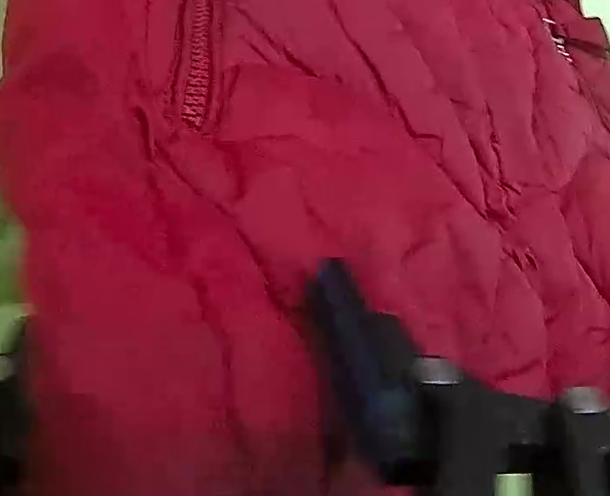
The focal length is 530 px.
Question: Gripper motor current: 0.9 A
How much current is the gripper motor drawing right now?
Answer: The gripper motor is drawing 0.9 A.

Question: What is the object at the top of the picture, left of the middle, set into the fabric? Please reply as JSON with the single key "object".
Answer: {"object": "zipper"}

Question: depth check: the surface at (354, 64) beyond the surface at (559, 21)?
Answer: no

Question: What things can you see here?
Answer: I can see a red quilted garment with zippers, dark gripper parts with silvery fittings, and bits of a pale green background.

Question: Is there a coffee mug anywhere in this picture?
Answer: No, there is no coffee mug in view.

Question: How far is it from the red quilted jacket @ (322, 53) over to the surface at (559, 21)?
Answer: It comes to 30.7 centimetres.

Question: How far away does the surface at (485, 26) sit from the point where this was shot?
Answer: 29.1 centimetres.

Question: Report the point-to-point distance between the surface at (420, 100) and the surface at (104, 160).
Answer: Estimated: 15.3 centimetres.

